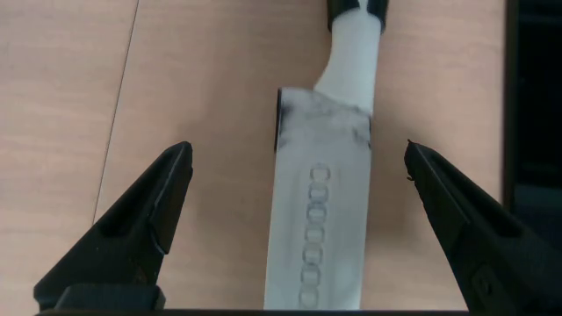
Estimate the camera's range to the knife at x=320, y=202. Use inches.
It's about 5.0 in away.
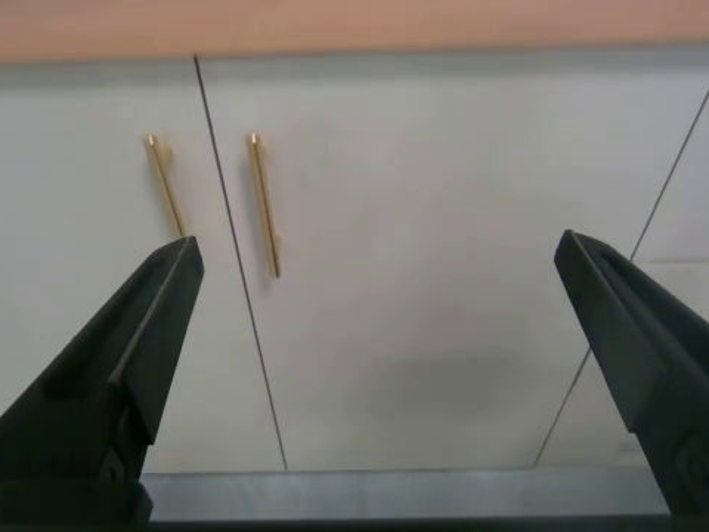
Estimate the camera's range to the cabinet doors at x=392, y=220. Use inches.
It's about 17.9 in away.
